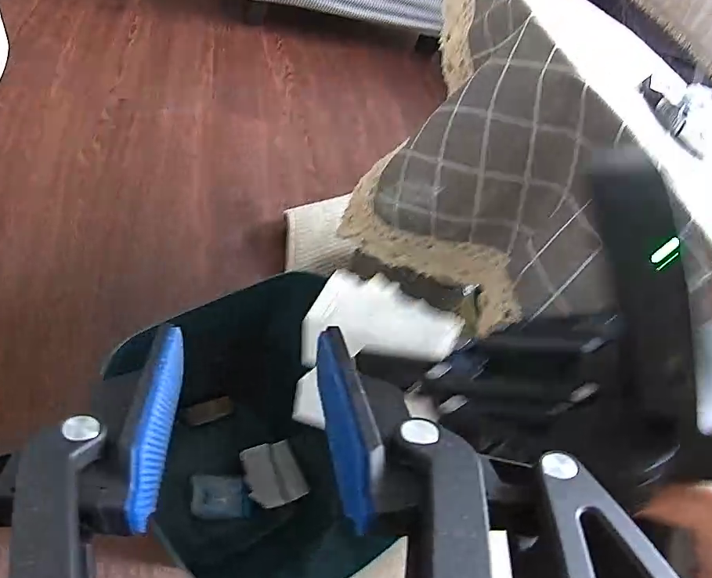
The difference in camera distance, the point at <189, 132> minus the point at <122, 562>, is 36 centimetres.
The camera sees the point at <240, 536> at a depth of 49 centimetres.
As far as I can tell, the point at <341, 545> is 35 centimetres from the camera.
From where the picture was taken, the point at <278, 556> is about 42 centimetres away.
In camera coordinates, the point at <395, 55> has a depth of 126 centimetres.
The vector from the point at <189, 132> to the point at <278, 556> has a length of 70 centimetres.
From the lens, the point at <393, 485> is about 8 centimetres away.
